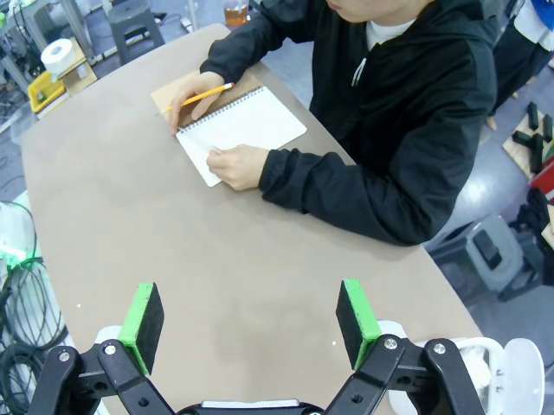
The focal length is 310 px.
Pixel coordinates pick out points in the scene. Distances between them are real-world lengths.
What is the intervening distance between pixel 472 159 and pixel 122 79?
73.5 cm

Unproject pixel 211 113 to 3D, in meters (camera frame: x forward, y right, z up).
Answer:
(0.587, -0.129, 0.199)

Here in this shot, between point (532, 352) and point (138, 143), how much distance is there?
0.697 metres

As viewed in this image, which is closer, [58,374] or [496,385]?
[58,374]

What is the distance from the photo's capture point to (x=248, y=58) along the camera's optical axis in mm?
601

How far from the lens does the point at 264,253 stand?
489 millimetres

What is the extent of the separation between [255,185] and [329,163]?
4.83 inches

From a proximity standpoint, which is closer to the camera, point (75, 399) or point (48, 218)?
point (75, 399)

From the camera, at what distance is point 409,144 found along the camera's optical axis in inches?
17.23

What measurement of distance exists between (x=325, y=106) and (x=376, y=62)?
0.177 meters

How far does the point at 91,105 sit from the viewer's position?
605 millimetres

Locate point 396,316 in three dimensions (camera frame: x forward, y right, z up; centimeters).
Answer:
(45.4, 18.6, -15.9)

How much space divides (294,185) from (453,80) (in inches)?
11.33

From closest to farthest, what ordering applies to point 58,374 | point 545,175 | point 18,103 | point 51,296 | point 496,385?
point 58,374, point 496,385, point 51,296, point 545,175, point 18,103

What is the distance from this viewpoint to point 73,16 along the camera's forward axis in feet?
4.783

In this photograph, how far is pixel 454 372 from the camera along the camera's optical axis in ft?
0.247

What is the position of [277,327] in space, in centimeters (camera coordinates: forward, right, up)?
(44.9, 0.0, -16.7)

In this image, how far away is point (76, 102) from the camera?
0.610 meters

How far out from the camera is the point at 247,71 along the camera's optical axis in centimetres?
63.1

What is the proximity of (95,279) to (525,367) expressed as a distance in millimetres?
633

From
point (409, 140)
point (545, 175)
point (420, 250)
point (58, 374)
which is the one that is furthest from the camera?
point (545, 175)

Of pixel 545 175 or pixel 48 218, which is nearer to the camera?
pixel 48 218

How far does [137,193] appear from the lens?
0.526 meters
